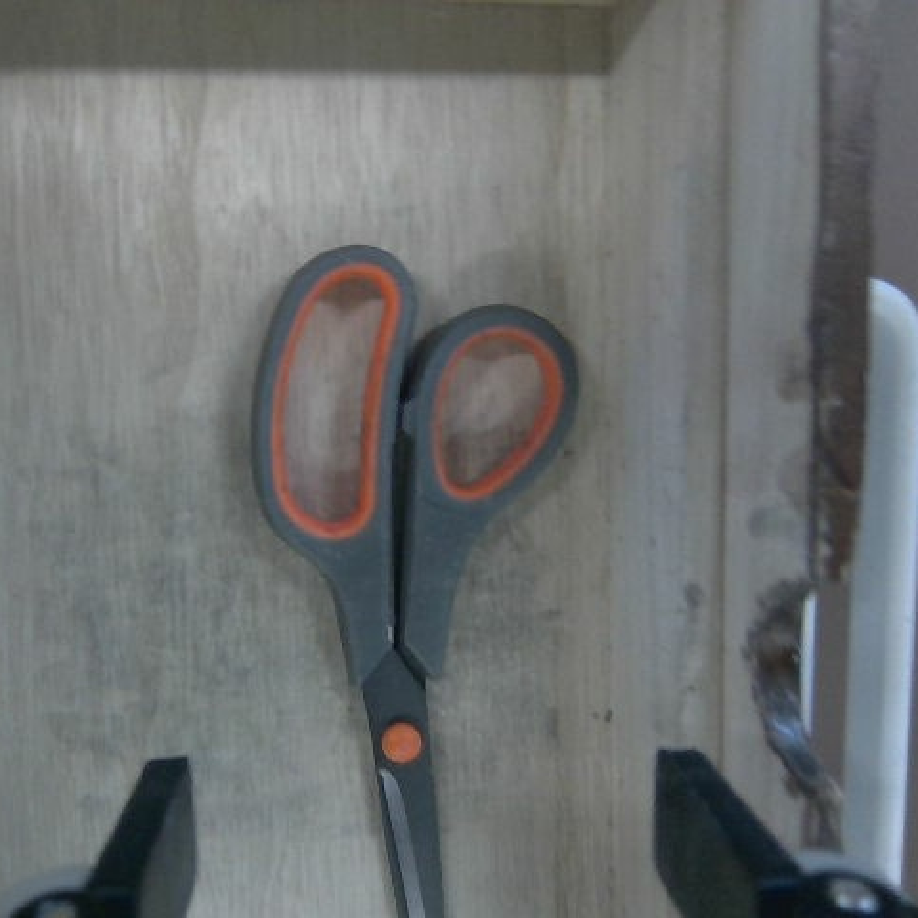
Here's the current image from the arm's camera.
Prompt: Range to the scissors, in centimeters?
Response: About 21.3 cm

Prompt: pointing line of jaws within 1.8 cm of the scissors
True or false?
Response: False

